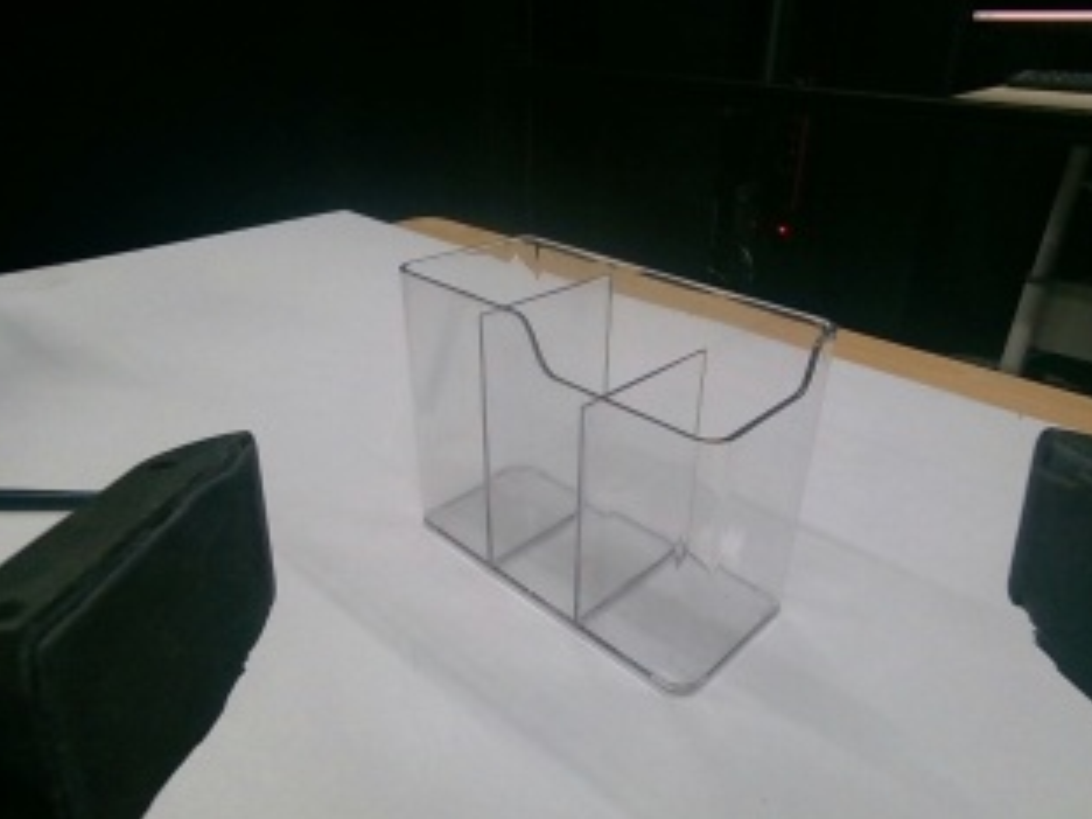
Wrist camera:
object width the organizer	132 mm
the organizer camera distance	200 mm
